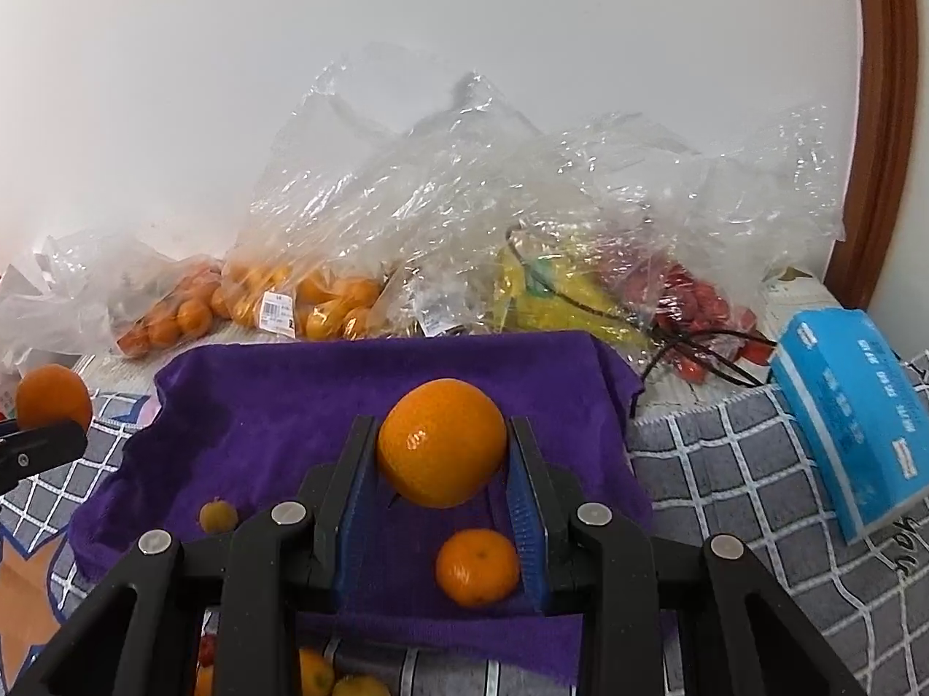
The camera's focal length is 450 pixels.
Should someone behind the camera, looking the same way, grab the grey checked cover located at (722, 472) with their left or right hand to avoid reaching across their body?
=> Right.
Going by the picture, should the purple terry towel located at (243, 423) be shifted right or left to make it less off-centre?
=> Right.
